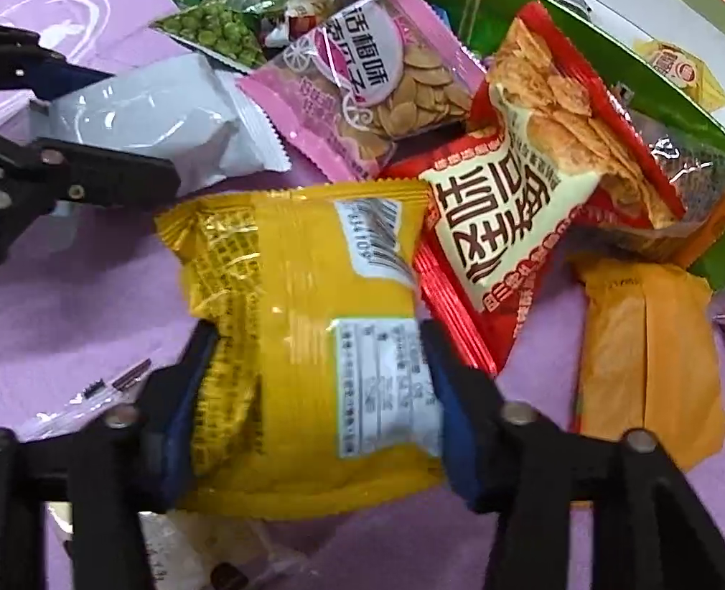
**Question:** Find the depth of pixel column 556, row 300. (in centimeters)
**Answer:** 15.7 centimeters

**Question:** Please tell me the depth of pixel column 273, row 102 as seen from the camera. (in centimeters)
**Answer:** 16.1 centimeters

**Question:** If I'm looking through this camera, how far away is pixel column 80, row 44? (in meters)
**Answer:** 0.192 meters

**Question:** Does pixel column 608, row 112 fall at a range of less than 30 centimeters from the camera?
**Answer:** Yes

